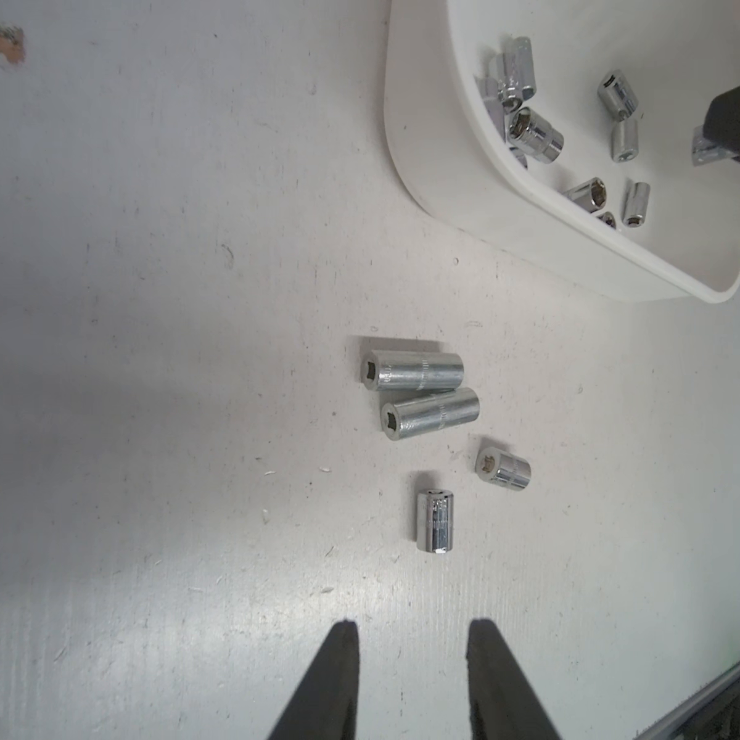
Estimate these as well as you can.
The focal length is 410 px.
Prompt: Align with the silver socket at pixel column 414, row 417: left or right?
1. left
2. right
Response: 2. right

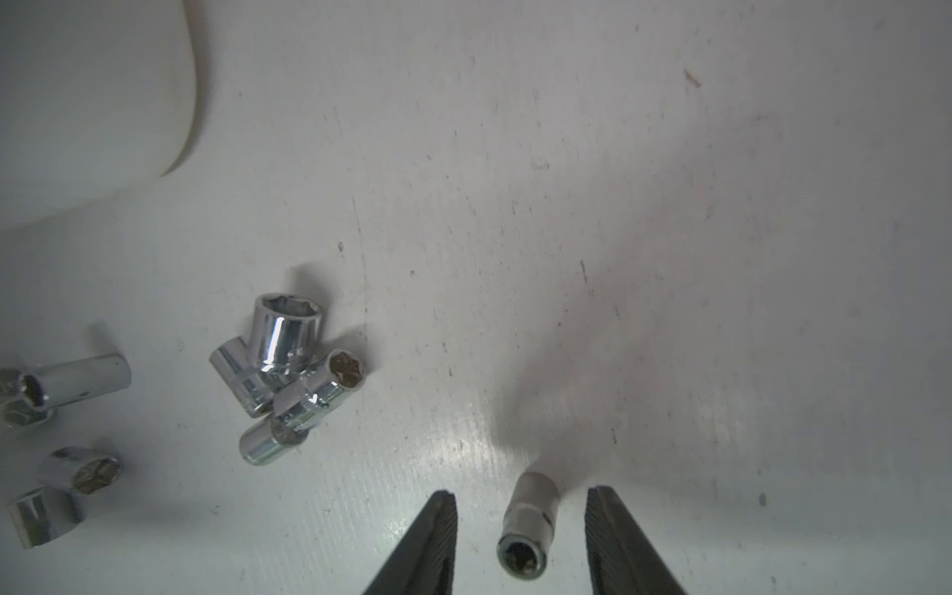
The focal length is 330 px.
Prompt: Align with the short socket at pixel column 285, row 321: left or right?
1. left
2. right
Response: 1. left

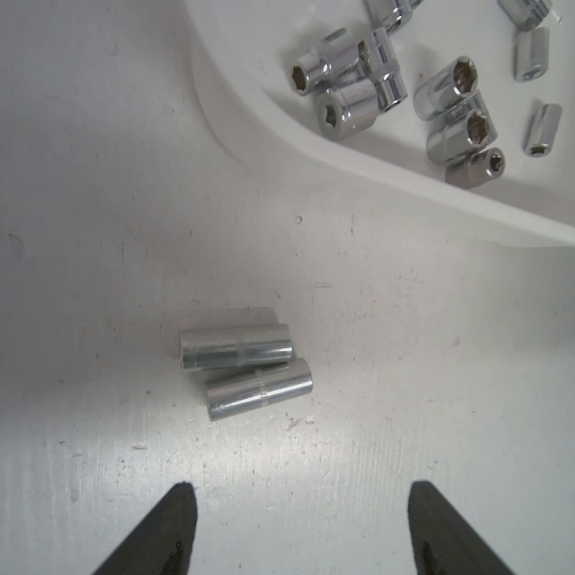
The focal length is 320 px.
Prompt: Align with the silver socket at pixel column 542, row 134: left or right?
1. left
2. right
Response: 2. right

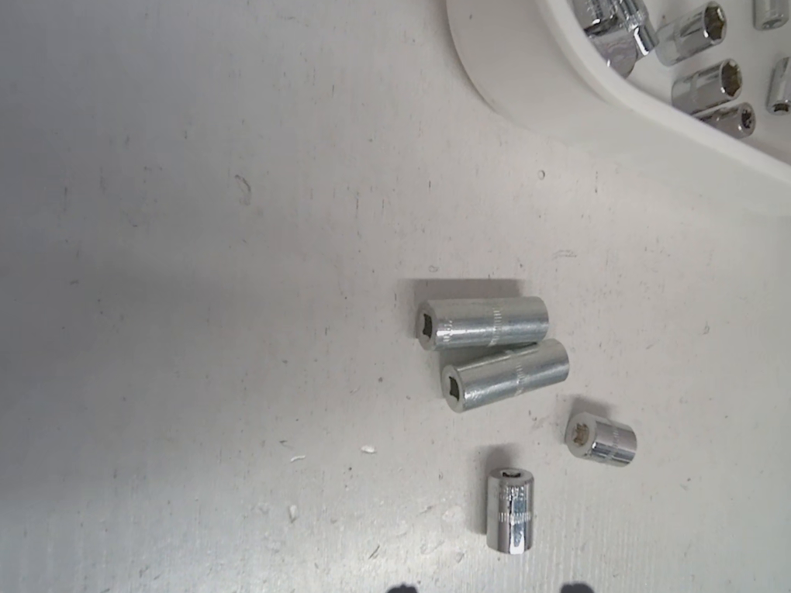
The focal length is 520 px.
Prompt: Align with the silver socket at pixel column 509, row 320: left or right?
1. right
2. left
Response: 1. right

